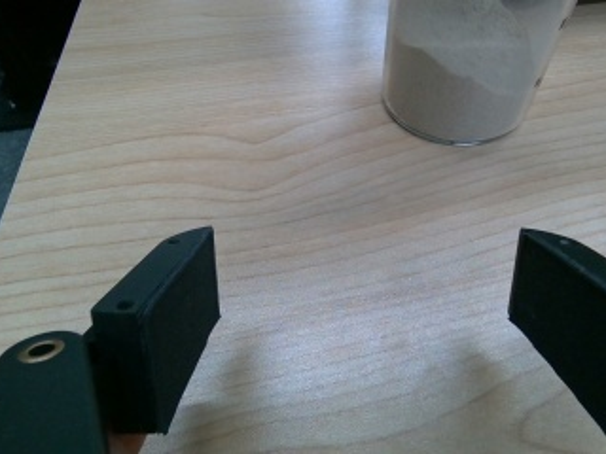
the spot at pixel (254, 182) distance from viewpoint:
0.151 m.
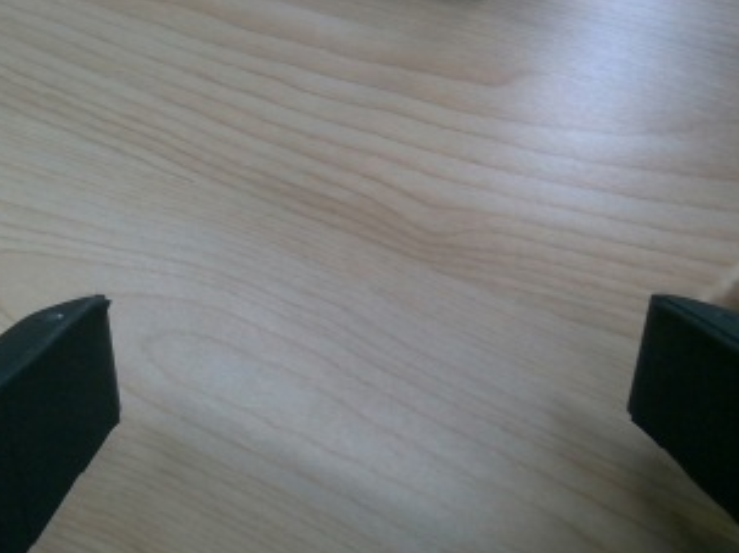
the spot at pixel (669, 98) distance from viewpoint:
0.167 m.
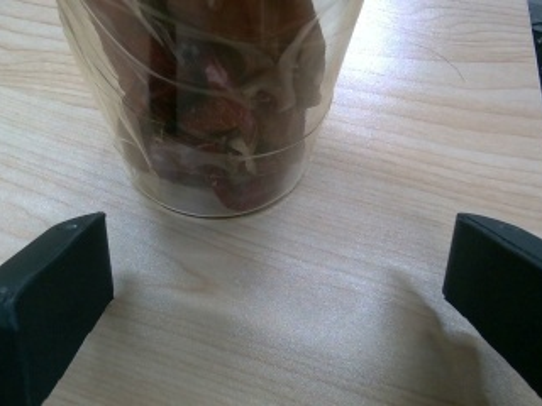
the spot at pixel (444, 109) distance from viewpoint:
0.145 m.
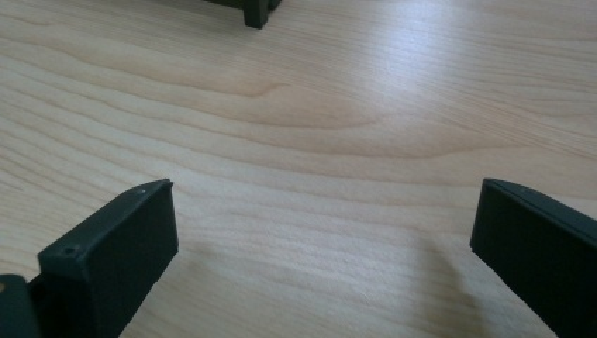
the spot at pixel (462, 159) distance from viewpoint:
0.125 m.
